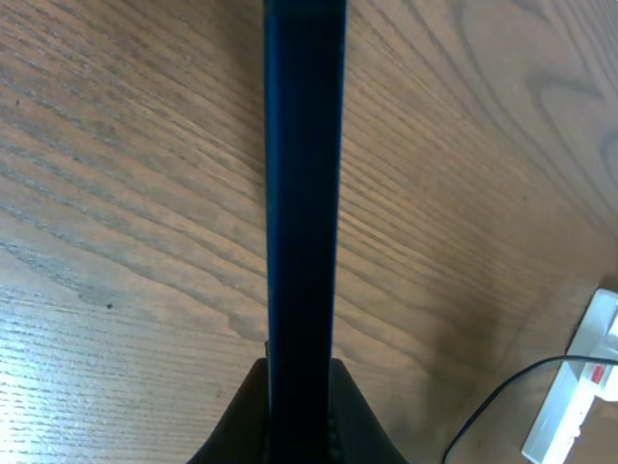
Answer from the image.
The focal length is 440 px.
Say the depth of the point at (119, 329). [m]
about 0.216 metres
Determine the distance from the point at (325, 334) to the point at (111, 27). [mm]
about 176 millimetres
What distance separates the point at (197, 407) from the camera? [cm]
about 25.2 centimetres
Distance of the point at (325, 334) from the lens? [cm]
about 6.6 centimetres
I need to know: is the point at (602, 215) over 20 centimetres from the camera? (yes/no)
yes
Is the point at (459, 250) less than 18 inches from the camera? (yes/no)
yes
